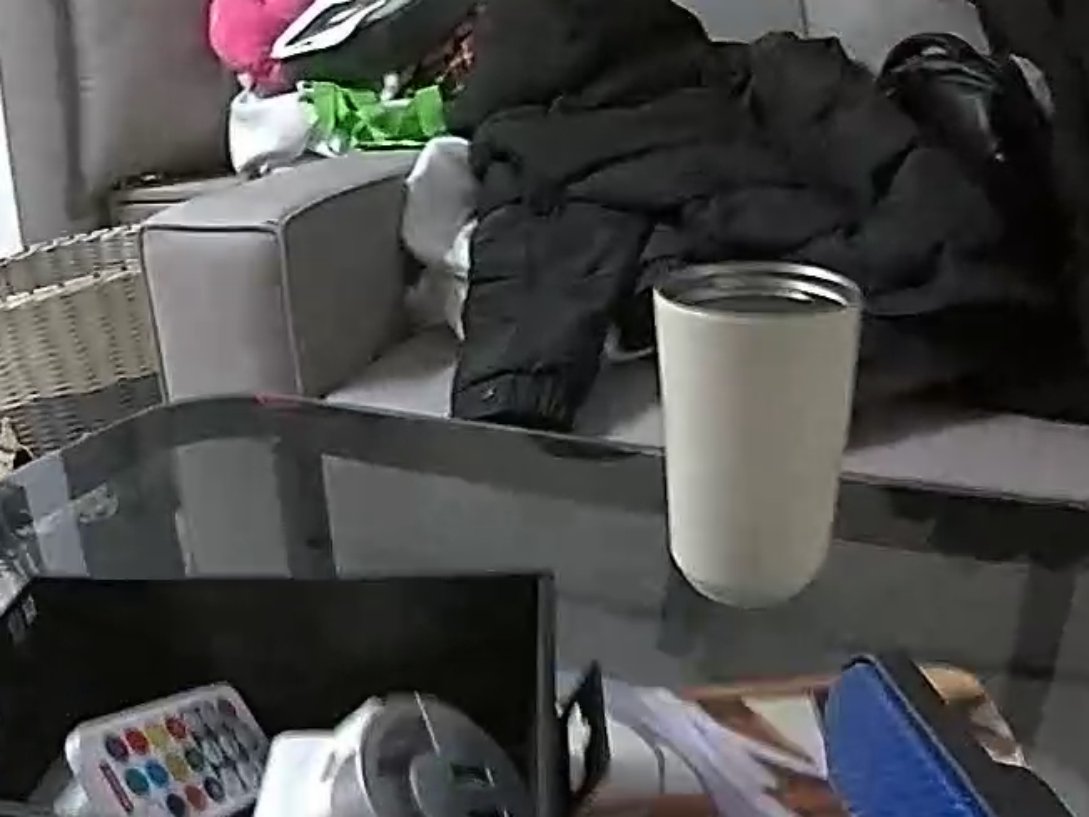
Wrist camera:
**To remove the cream tumbler from the shot by discarding one half, left or right, which half goes?**
right

**If the robot was trying to centre the cream tumbler, did its aim overshoot to the right?**
no

